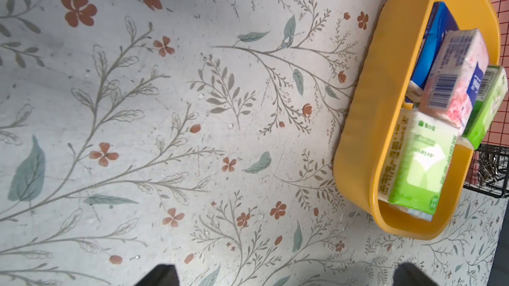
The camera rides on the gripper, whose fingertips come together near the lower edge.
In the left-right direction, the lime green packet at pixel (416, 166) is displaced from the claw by 10 cm to the right.
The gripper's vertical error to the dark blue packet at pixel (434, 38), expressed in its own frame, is 6 cm up.
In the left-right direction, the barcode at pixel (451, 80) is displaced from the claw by 14 cm to the right.
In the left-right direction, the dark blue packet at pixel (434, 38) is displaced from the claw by 14 cm to the right.
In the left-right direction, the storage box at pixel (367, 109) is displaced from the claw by 8 cm to the right.
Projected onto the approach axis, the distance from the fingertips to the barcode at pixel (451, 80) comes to 14 cm.
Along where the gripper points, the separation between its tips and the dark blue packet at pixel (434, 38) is 17 cm.
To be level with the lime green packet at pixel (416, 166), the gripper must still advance 10 cm.
